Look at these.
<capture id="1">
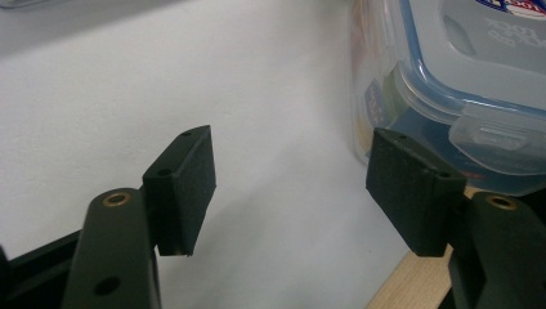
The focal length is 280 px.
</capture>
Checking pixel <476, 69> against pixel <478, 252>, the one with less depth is pixel <478, 252>.
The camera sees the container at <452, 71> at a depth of 11.5 centimeters.
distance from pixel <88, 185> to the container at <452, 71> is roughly 16.8 centimeters
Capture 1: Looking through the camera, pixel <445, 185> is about 7.4 centimeters away.
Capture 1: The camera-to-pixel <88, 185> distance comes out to 12.9 centimeters.
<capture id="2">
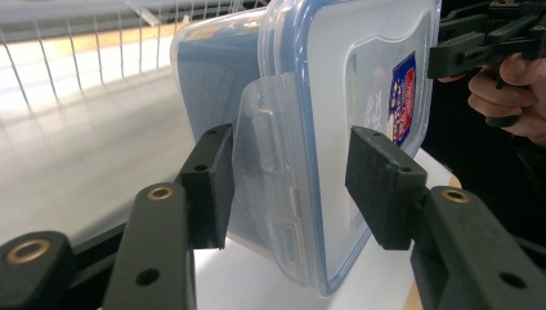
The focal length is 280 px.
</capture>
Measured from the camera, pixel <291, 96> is 9.9 centimeters away.
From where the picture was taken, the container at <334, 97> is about 12.8 centimeters away.
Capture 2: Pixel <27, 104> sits 27.8 centimeters from the camera.
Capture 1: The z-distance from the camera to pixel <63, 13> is 18.3 centimeters.
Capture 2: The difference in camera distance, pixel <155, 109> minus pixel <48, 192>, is 10.2 centimeters.
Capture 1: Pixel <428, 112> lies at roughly 11.4 centimeters from the camera.
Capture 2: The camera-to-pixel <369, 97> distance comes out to 17.3 centimeters.
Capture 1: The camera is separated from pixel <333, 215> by 14.3 centimeters.
